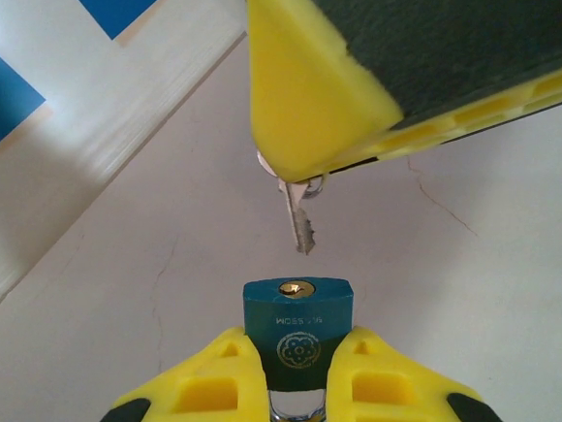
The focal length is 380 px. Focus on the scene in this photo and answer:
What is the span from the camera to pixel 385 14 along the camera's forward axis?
0.046 metres

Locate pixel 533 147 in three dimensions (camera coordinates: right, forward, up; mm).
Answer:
(189, 277, 47)

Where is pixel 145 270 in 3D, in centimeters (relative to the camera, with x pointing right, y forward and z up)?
(-13.9, 39.6, -6.1)

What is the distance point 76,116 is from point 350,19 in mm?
564

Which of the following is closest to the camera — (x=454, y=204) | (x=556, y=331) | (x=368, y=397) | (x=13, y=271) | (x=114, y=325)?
(x=368, y=397)

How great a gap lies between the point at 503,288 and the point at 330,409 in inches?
8.27

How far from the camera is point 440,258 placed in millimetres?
258

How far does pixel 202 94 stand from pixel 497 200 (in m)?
0.469

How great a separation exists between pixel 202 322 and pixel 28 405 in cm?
18.9

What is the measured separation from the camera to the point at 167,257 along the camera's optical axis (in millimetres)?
392

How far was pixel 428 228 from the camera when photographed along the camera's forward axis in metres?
0.275

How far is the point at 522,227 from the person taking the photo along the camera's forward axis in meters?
0.244

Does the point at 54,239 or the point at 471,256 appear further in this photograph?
the point at 54,239

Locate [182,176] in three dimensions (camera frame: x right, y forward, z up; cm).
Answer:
(-12.2, 47.8, 4.3)

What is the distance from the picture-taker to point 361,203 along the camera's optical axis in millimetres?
320

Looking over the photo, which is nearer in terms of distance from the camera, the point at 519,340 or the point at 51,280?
the point at 519,340

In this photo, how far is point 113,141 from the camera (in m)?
0.563

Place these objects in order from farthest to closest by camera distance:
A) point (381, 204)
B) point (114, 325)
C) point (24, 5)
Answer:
1. point (24, 5)
2. point (114, 325)
3. point (381, 204)

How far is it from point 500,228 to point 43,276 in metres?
0.505

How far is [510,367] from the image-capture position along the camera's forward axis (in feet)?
0.657

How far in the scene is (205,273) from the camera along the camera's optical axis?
13.91 inches

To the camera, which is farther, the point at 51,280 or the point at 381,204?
the point at 51,280

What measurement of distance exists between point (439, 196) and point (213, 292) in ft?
0.667
